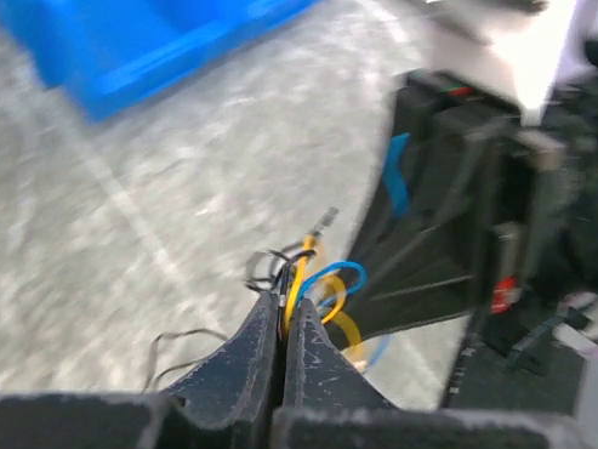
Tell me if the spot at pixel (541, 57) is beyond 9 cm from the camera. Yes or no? yes
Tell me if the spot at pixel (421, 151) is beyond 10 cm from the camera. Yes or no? yes
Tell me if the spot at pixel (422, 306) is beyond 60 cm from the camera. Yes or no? no
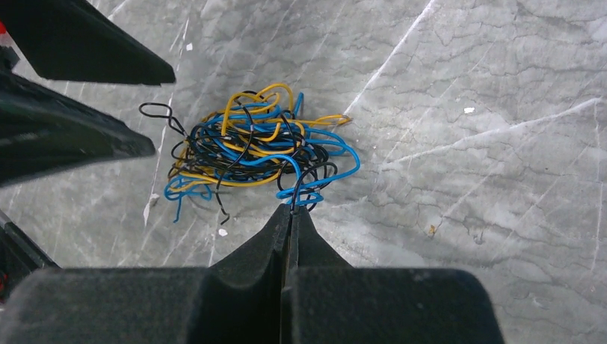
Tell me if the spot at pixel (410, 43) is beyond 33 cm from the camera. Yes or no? no
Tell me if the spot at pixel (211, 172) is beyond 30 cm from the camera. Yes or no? no
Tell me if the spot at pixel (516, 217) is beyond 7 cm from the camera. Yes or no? yes
